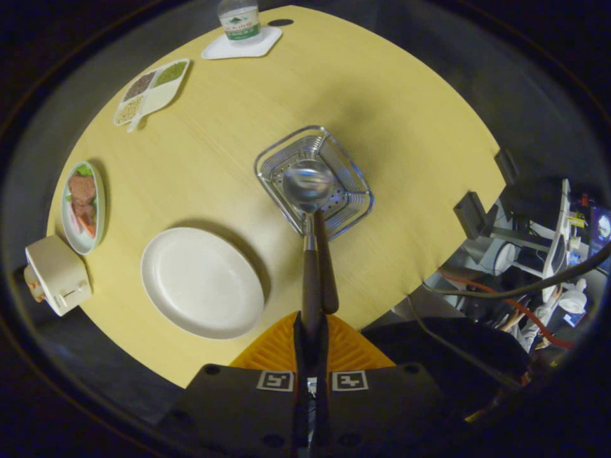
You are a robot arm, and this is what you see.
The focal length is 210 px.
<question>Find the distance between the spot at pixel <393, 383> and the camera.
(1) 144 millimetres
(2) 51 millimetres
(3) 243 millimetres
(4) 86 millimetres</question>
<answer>(2)</answer>
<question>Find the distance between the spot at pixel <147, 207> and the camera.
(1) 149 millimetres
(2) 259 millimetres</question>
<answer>(2)</answer>
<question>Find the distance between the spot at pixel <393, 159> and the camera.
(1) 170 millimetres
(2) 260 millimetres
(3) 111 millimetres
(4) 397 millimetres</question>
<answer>(2)</answer>
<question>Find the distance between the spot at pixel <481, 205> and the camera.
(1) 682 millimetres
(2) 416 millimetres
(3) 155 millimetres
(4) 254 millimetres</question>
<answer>(4)</answer>
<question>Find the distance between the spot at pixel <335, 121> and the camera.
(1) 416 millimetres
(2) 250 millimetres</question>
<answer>(2)</answer>
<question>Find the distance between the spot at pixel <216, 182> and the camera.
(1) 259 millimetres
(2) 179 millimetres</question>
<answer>(1)</answer>
